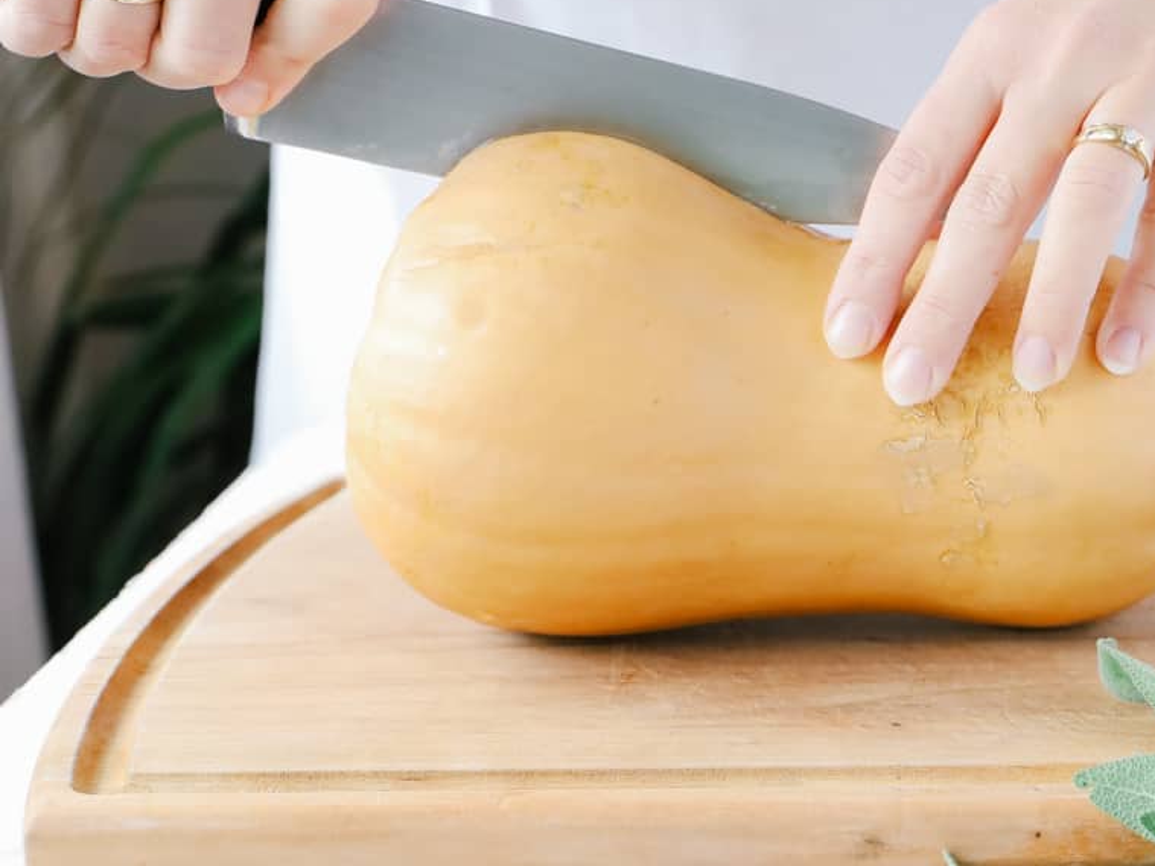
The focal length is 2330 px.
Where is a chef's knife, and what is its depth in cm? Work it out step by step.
Pixel: (566, 85)
Opposite edges: (232, 119), (883, 151)
Size in pixels = √((883 − 232)² + (151 − 119)²) = 652 px
Real size ≈ 17.9 cm
Depth = focal length × real size / size in pixels = 2330 × 17.9 / 652 = 64.0 cm
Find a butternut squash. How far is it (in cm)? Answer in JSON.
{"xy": [732, 423], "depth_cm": 59.3}
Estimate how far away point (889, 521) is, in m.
0.600
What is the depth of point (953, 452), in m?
0.597
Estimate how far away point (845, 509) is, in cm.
59.9
